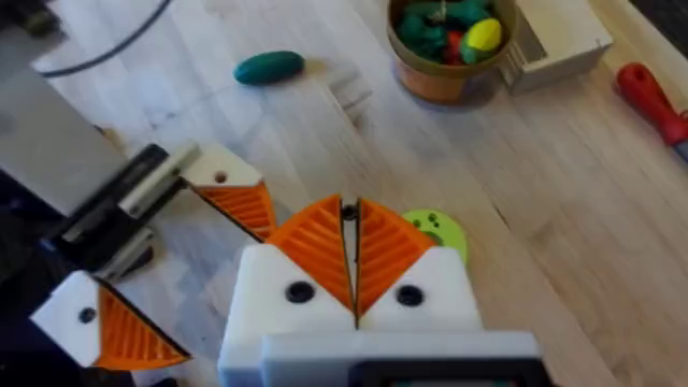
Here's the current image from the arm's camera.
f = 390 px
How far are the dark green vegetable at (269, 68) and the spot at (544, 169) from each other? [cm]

about 36.0 cm

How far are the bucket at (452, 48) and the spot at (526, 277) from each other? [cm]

about 27.0 cm

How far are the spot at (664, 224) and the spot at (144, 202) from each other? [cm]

about 53.2 cm

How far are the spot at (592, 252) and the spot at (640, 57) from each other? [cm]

about 26.9 cm

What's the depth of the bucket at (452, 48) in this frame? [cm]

about 44.6 cm

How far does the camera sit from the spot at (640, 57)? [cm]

about 50.5 cm

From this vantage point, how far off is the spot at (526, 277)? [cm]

about 43.7 cm

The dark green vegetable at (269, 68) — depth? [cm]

about 49.9 cm

